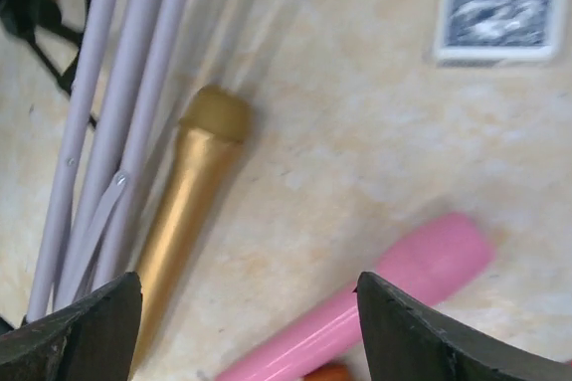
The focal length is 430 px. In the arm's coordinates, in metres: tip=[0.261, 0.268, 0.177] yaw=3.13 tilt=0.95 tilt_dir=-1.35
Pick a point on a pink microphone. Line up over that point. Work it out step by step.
Pink microphone: at (438, 258)
Going straight down, the gripper lands at: (325, 259)
Offset right in the image ≈ 0.070 m
Offset up in the image ≈ 0.004 m
Image right, in the arm's axes = (cos(yaw), sin(yaw)) = (cos(3.13), sin(3.13)) = (-1.000, 0.012)
Image up, in the arm's axes = (-sin(yaw), cos(yaw)) = (-0.012, -1.000)
Move = offset right × image right + offset up × image up = 0.070 × (-1.000, 0.012) + 0.004 × (-0.012, -1.000) = (-0.070, -0.003) m
Target = tip + move = (0.261, 0.268) + (-0.070, -0.003) = (0.191, 0.265) m
Distance to move = √((-0.070)² + (-0.003)²) = 0.070 m
Already lined up (within 0.02 m)? 0.070 ≥ 0.02, so no
